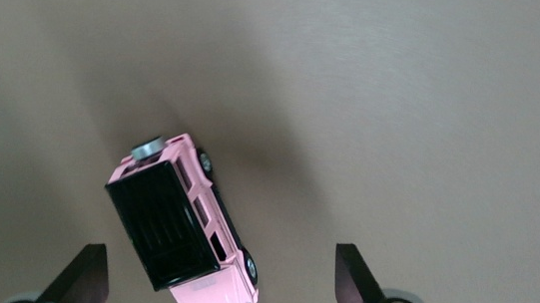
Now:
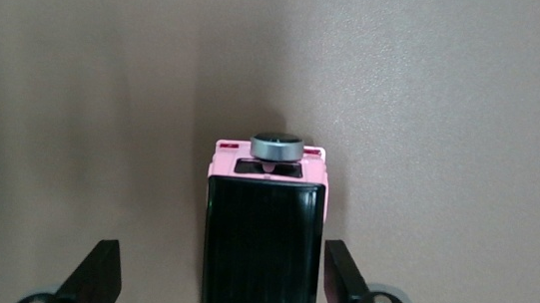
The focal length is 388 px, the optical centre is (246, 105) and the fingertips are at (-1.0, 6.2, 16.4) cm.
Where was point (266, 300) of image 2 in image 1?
[171, 242]
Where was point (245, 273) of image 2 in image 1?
[153, 232]
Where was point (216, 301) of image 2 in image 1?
[145, 256]
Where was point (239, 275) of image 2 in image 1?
[150, 235]
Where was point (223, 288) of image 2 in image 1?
[145, 247]
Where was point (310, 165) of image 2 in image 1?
[167, 150]
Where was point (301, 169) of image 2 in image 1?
[162, 156]
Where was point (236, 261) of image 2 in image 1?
[144, 228]
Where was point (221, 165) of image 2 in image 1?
[114, 176]
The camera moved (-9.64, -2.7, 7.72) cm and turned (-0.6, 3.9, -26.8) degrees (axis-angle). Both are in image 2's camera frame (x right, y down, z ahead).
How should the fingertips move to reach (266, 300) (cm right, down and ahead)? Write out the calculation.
Same point in image 1: (171, 242)
Lens distortion: small
Without the rotation = (171, 242) rotated by (0.6, -3.9, 26.8) degrees = (90, 185)
Shift in x = 90 - 266 = -176 px
Pixels from centre = 90 - 246 = -156 px
Depth = (focal length * move right - pixels from centre * move ahead) / shift = (388 * (-9.64) - (-156) * 7.72) / (-176) = (-3740.32 - (-1204.32)) / (-176) = -2536 / (-176) = 14.4 cm
Right of the camera = (x - centre x) * depth / focal length = (266 - 246) * 14.4 / 388 = 0.7 cm
Down from the camera = (y - centre y) * depth / focal length = (300 - 105) * 14.4 / 388 = 7.2 cm
Offset = (right, down, depth) - fingertips = (0.7, 7.2, 14.4) - (-1.0, 6.2, 16.4) = (1.7, 1.0, -2.0) cm
Between the fingers? yes
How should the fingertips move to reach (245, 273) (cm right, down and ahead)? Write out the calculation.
Same point in image 1: (153, 232)
Lens distortion: small
Without the rotation = (153, 232) rotated by (0.6, -3.9, 26.8) degrees = (78, 168)
Shift in x = 78 - 245 = -167 px
Pixels from centre = 78 - 246 = -168 px
Depth = (focal length * move right - pixels from centre * move ahead) / shift = (388 * (-9.64) - (-168) * 7.72) / (-167) = (-3740.32 - (-1296.96)) / (-167) = -2443.36 / (-167) = 14.6 cm
Right of the camera = (x - centre x) * depth / focal length = (245 - 246) * 14.6 / 388 = 0.0 cm
Down from the camera = (y - centre y) * depth / focal length = (273 - 105) * 14.6 / 388 = 6.3 cm
Offset = (right, down, depth) - fingertips = (0.0, 6.3, 14.6) - (-1.0, 6.2, 16.4) = (1.0, 0.1, -1.8) cm
Between the fingers? yes
